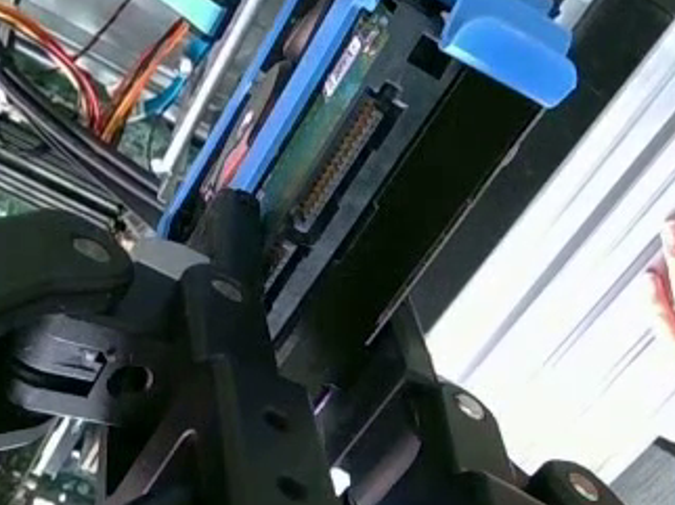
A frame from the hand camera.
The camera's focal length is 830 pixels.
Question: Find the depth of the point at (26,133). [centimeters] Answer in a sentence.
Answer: The estimated depth of the point at (26,133) from the camera is 39.1 cm.

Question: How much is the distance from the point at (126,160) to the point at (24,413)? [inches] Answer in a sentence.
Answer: The direct distance between the point at (126,160) and the point at (24,413) works out to 9.8 in.

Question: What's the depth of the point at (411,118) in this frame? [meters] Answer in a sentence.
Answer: The camera is separated from the point at (411,118) by 0.130 m.

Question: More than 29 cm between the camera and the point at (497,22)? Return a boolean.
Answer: False

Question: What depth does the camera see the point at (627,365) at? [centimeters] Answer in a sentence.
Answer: Measured from the camera, the point at (627,365) is 51.8 cm away.

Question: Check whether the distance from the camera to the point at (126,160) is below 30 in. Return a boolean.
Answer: True

